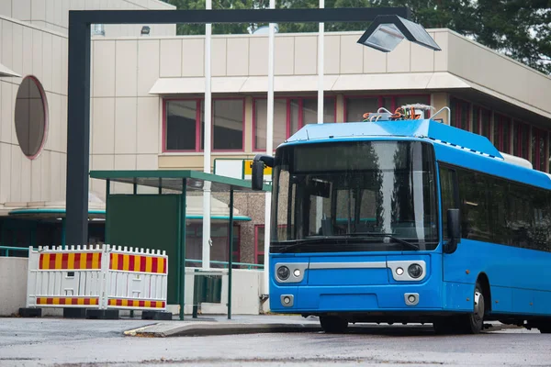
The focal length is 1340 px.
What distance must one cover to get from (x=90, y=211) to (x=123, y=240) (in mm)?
15230

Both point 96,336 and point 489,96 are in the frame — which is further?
point 489,96

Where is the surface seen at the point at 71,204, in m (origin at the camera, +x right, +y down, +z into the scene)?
(-3.21, 0.32, 21.11)

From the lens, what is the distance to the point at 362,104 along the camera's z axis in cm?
4069

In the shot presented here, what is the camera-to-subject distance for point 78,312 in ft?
72.2

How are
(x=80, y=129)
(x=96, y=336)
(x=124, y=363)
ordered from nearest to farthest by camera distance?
(x=124, y=363) < (x=96, y=336) < (x=80, y=129)

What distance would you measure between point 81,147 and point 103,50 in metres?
20.6

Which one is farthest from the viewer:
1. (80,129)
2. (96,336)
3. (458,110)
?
(458,110)

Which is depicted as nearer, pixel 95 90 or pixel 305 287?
pixel 305 287

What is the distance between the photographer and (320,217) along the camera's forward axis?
1881cm

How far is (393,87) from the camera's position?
128 ft

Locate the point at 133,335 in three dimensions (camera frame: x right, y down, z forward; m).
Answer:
(-1.80, 1.93, 17.05)

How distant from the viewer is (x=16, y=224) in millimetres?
39156

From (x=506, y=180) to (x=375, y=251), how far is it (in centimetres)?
412

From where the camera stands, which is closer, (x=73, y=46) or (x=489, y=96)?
(x=73, y=46)

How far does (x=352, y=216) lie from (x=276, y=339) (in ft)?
8.07

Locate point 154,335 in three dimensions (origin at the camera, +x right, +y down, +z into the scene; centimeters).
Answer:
(-153, 193, 1706)

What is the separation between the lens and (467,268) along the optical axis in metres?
19.4

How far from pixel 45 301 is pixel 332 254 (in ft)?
19.9

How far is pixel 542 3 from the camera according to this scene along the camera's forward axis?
6569 centimetres

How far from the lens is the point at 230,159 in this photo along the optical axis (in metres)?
40.9

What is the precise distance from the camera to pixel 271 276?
63.1ft

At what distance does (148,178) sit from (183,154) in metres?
19.4
